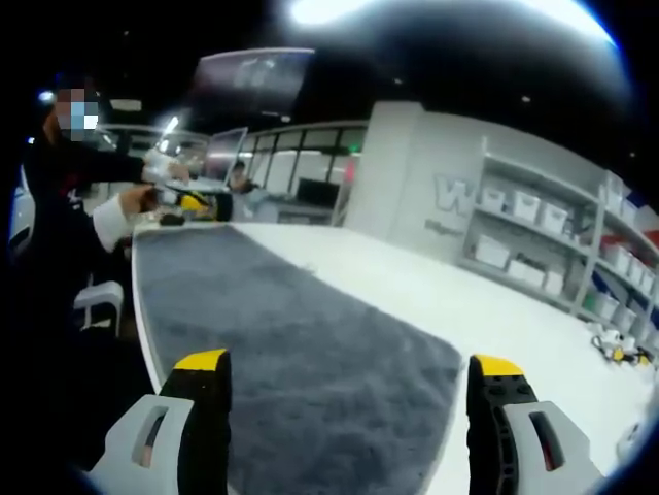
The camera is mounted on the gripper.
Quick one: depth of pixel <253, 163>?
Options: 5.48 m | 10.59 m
5.48 m
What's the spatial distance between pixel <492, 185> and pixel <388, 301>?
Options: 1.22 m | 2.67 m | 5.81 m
2.67 m
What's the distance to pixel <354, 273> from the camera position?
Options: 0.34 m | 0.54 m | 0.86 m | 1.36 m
0.54 m
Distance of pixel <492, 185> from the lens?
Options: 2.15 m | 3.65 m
2.15 m
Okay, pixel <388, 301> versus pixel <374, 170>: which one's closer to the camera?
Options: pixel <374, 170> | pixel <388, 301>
pixel <388, 301>
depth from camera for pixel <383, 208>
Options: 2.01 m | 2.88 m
2.88 m
